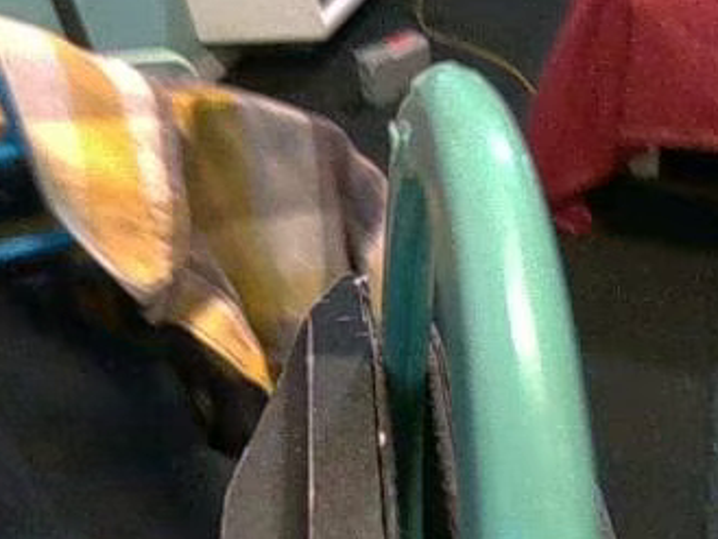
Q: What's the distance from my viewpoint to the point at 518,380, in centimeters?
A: 5.9 centimeters
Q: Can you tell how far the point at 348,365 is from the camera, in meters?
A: 0.084 meters
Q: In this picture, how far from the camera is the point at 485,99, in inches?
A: 2.8 inches
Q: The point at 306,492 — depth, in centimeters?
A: 7.4 centimeters
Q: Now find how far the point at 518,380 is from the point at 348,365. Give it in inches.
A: 1.1 inches
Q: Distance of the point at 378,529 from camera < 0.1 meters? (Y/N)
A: Y
